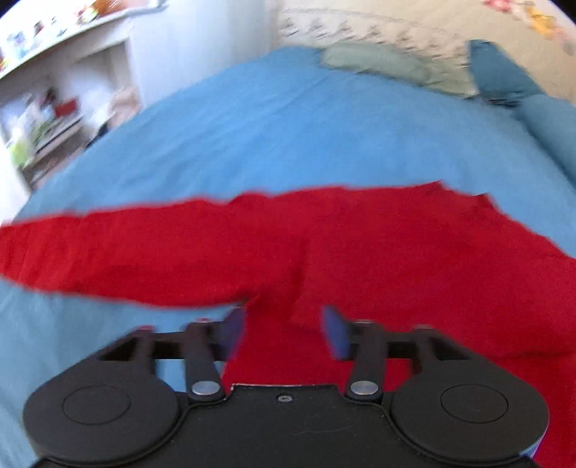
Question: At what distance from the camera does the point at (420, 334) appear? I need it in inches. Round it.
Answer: around 3 in

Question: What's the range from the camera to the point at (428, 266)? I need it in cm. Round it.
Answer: around 22 cm

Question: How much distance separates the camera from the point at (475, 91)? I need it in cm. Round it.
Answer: around 72 cm

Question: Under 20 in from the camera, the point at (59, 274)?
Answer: yep

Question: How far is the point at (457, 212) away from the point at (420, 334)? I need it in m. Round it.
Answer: around 0.26 m

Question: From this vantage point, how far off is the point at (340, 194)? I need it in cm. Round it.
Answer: around 29 cm

